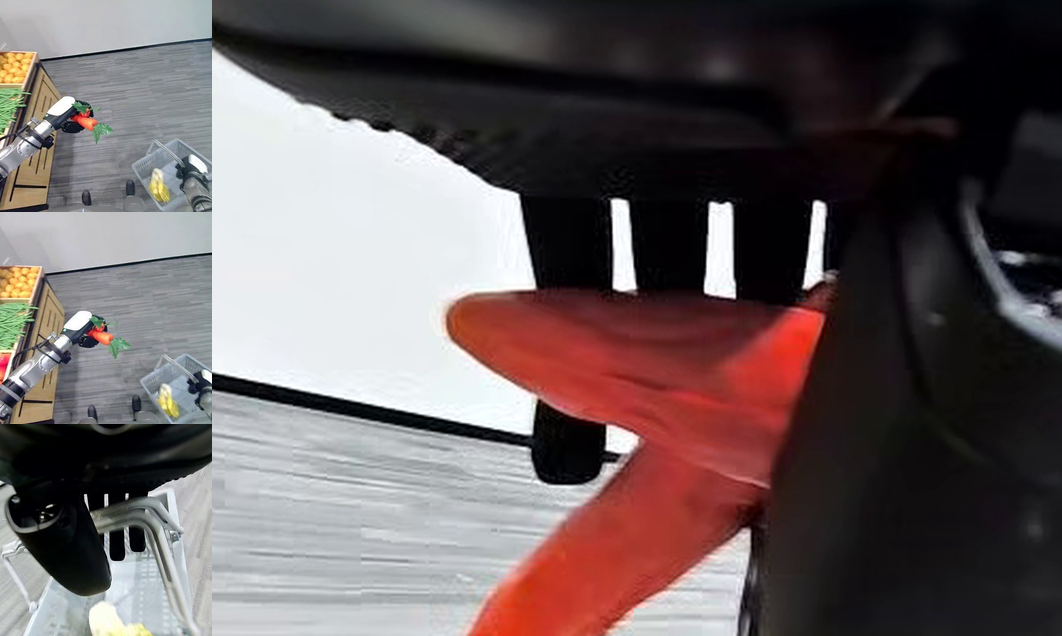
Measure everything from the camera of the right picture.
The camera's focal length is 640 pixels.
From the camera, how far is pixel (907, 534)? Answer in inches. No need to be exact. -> Around 2in
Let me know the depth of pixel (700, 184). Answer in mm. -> Around 79mm
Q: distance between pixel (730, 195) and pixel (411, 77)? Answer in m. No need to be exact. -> Around 0.04m
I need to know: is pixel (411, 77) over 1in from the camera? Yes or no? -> Yes
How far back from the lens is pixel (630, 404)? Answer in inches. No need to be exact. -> Around 4in
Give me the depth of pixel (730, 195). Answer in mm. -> Around 82mm
